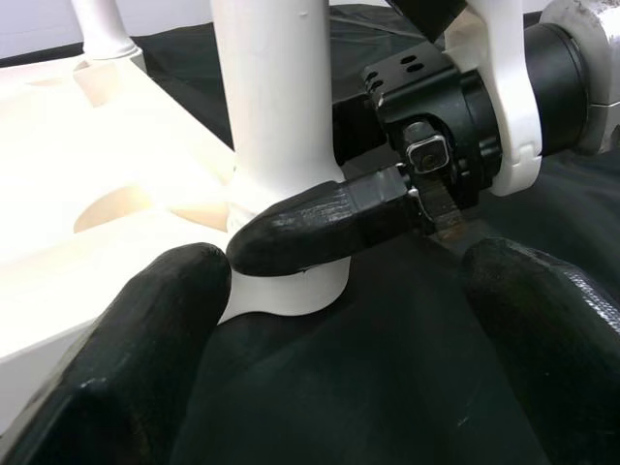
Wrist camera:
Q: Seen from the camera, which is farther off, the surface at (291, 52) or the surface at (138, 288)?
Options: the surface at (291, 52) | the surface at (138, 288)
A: the surface at (291, 52)
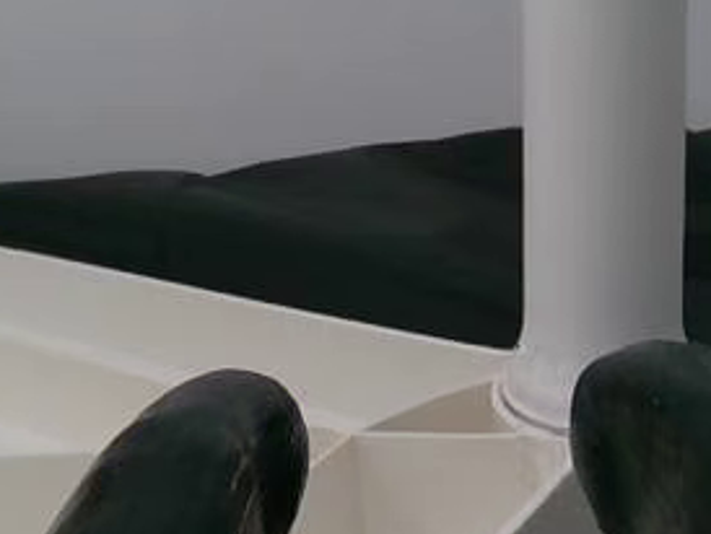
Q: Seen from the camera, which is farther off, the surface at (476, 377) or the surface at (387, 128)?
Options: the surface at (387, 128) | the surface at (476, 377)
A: the surface at (387, 128)
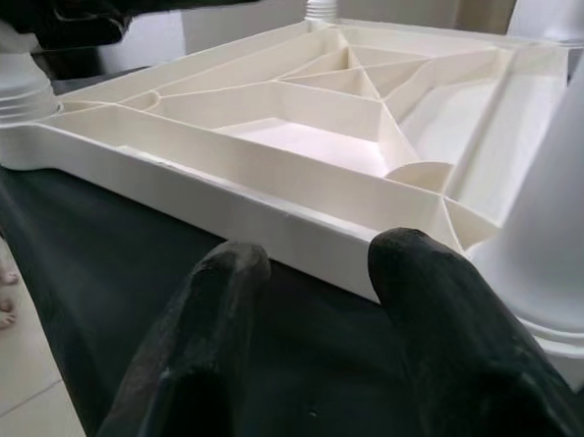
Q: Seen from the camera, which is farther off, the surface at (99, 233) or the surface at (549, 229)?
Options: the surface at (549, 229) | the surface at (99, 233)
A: the surface at (99, 233)
